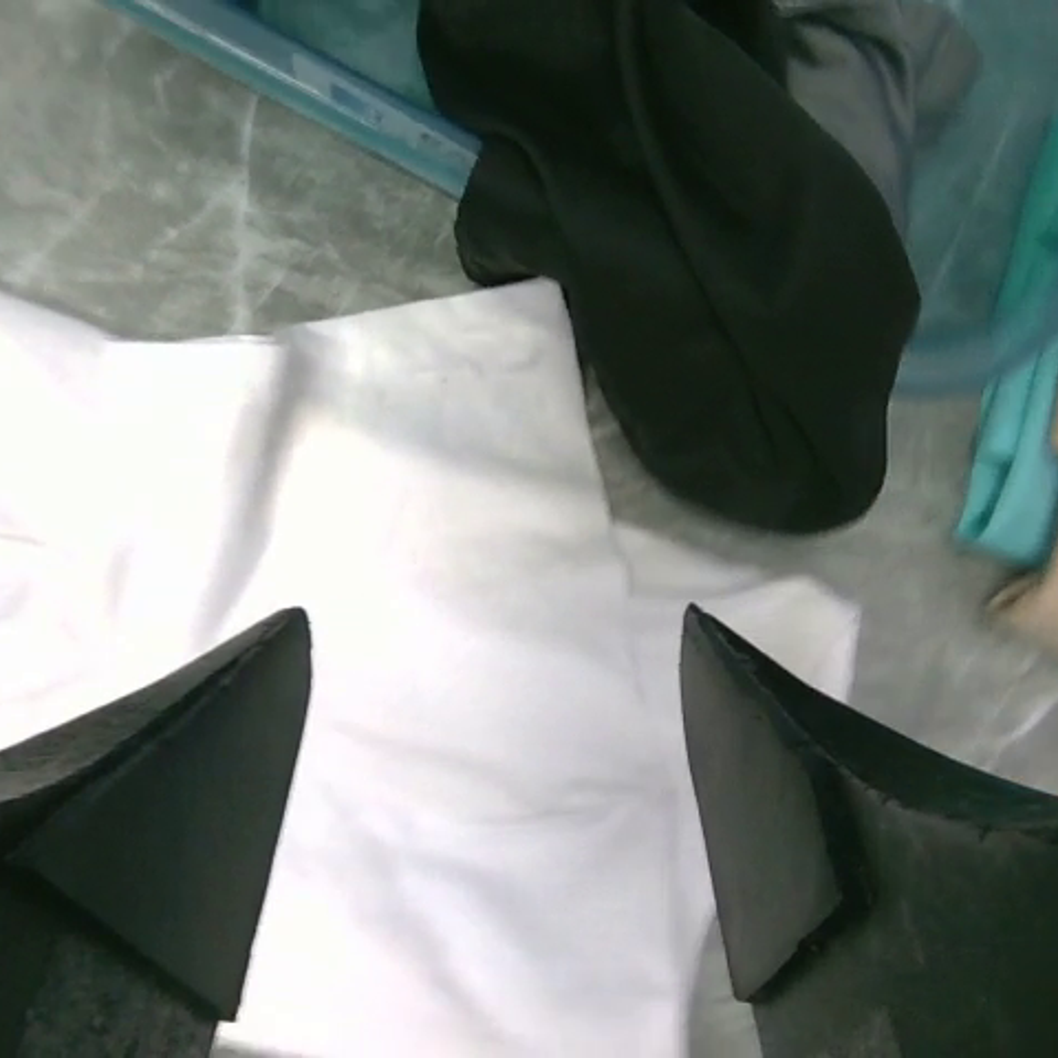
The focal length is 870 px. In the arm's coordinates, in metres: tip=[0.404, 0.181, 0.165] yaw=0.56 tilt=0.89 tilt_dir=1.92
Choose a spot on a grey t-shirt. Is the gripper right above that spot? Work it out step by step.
Grey t-shirt: pixel (891, 78)
Going straight down, the gripper lands at: (397, 573)
Error right in the image: about 0.162 m
Error up in the image: about 0.170 m
Image right, in the arm's axes = (cos(yaw), sin(yaw)) = (cos(0.56), sin(0.56)) = (0.847, 0.531)
Image up, in the arm's axes = (-sin(yaw), cos(yaw)) = (-0.531, 0.847)
Move = error right * image right + error up * image up = 0.162 * (0.847, 0.531) + 0.170 * (-0.531, 0.847) = (0.047, 0.230) m
Target = tip + move = (0.404, 0.181) + (0.047, 0.230) = (0.451, 0.411) m
Length of the move = sqrt(0.047^2 + 0.230^2) = 0.235 m
Lined up (within 0.02 m)? 0.235 >= 0.02, so no
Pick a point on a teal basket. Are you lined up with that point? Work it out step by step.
Teal basket: pixel (316, 78)
Going straight down, the gripper lands at: (397, 573)
Error right in the image: about -0.029 m
Error up in the image: about 0.129 m
Image right, in the arm's axes = (cos(yaw), sin(yaw)) = (cos(0.56), sin(0.56)) = (0.847, 0.531)
Image up, in the arm's axes = (-sin(yaw), cos(yaw)) = (-0.531, 0.847)
Move = error right * image right + error up * image up = -0.029 * (0.847, 0.531) + 0.129 * (-0.531, 0.847) = (-0.093, 0.094) m
Target = tip + move = (0.404, 0.181) + (-0.093, 0.094) = (0.311, 0.275) m
Length of the move = sqrt((-0.093)^2 + 0.094^2) = 0.132 m
Lined up (within 0.02 m)? 0.132 >= 0.02, so no
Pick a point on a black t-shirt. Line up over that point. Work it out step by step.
Black t-shirt: pixel (704, 265)
Going straight down, the gripper lands at: (397, 573)
Error right in the image: about 0.066 m
Error up in the image: about 0.083 m
Image right, in the arm's axes = (cos(yaw), sin(yaw)) = (cos(0.56), sin(0.56)) = (0.847, 0.531)
Image up, in the arm's axes = (-sin(yaw), cos(yaw)) = (-0.531, 0.847)
Move = error right * image right + error up * image up = 0.066 * (0.847, 0.531) + 0.083 * (-0.531, 0.847) = (0.012, 0.105) m
Target = tip + move = (0.404, 0.181) + (0.012, 0.105) = (0.416, 0.286) m
Length of the move = sqrt(0.012^2 + 0.105^2) = 0.106 m
Lined up already (within 0.02 m)? 0.106 >= 0.02, so no
